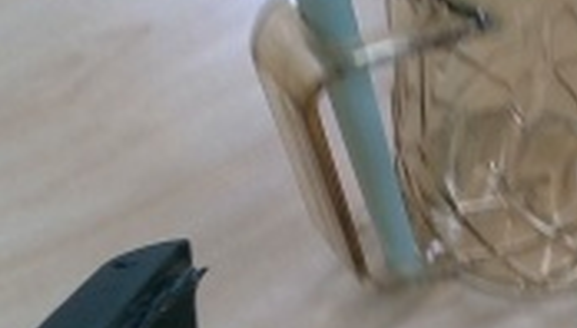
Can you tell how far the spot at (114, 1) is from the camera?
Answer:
Roughly 28.5 cm.
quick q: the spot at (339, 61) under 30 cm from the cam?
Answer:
yep
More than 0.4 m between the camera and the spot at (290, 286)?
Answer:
nope
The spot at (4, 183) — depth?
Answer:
Estimated at 22.8 cm.
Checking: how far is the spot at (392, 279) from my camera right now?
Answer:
It's roughly 18.9 cm from the lens.
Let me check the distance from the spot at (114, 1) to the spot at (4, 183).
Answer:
I'd say 9.0 cm.
